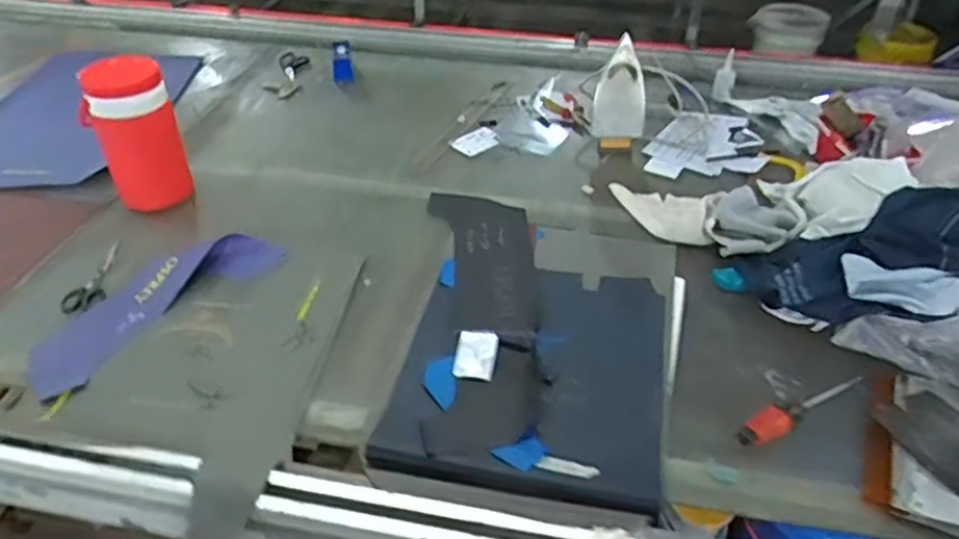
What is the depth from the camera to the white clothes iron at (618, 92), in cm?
151.2
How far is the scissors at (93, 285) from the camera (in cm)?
115.4
